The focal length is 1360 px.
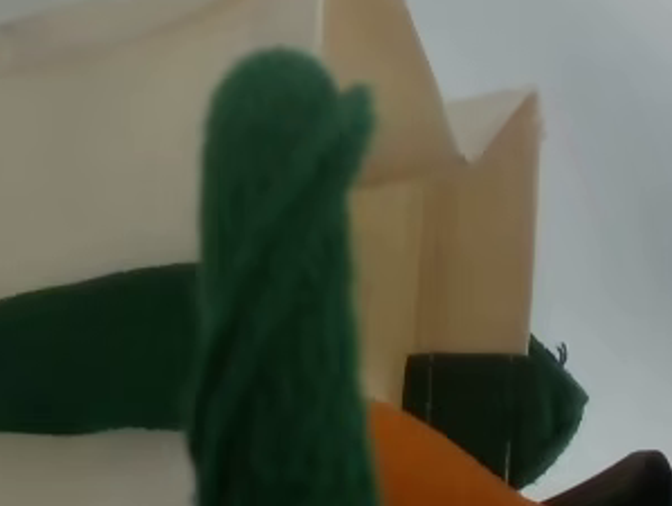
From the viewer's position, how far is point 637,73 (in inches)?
21.42

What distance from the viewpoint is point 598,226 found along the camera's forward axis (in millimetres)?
521

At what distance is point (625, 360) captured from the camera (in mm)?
509

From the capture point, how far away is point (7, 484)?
1.312 feet

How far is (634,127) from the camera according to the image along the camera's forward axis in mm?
538

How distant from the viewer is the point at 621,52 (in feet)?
1.785

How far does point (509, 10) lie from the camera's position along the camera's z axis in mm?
532

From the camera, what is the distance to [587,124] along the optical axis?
0.531 meters

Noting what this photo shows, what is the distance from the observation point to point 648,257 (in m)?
0.525
